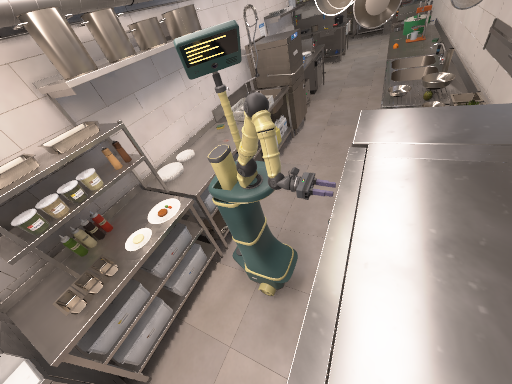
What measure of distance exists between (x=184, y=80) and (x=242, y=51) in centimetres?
139.3

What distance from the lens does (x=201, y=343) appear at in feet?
5.73

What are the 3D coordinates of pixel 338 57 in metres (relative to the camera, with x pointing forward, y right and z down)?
(6.904, 2.688, -4.383)

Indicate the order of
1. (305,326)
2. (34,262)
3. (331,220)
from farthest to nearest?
(34,262)
(331,220)
(305,326)

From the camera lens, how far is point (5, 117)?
1252mm

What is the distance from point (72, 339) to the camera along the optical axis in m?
1.11

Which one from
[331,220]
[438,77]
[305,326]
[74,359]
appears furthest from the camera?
[438,77]

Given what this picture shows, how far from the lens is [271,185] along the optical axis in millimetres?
876

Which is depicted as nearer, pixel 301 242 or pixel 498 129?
pixel 498 129

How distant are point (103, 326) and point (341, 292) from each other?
1.60 meters

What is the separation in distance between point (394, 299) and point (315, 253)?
1906 mm

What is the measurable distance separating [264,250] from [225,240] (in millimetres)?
928

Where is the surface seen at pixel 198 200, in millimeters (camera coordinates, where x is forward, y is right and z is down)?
(1847, -501, 74)

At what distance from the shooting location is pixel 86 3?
4.536 feet

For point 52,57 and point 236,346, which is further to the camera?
point 236,346

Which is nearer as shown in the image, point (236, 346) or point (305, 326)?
point (305, 326)

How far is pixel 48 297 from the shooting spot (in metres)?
1.35

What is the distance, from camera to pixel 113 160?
1529 mm

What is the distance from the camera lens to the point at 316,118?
4.16m

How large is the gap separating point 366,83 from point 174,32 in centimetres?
447.7

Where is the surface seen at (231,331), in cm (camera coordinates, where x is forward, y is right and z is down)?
(175.8, -20.3, 115.7)

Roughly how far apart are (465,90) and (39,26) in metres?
3.18

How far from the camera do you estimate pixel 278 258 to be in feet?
5.76
